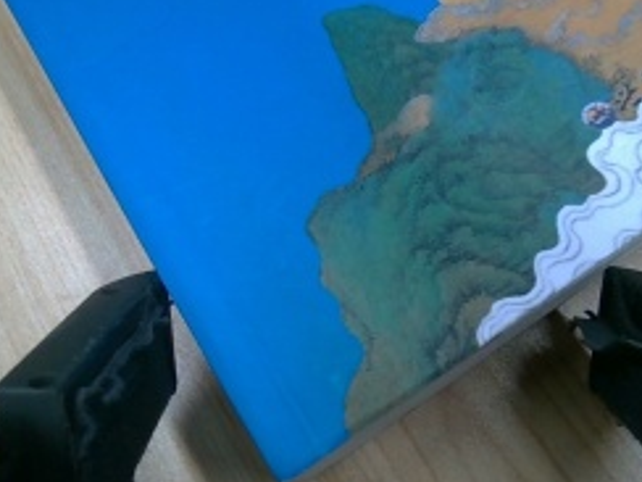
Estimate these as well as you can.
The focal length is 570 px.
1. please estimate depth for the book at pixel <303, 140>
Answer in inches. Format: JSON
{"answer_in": 3.4}
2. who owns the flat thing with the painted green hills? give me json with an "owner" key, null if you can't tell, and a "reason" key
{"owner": null, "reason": "can't tell who owns it from a photo"}
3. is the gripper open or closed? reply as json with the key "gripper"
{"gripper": "open"}
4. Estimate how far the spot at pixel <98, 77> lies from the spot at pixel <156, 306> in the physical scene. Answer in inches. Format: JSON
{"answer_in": 1.6}
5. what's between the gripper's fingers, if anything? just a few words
a flat item with a painted picture
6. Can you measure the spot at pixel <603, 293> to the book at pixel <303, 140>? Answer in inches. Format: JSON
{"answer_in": 2.0}
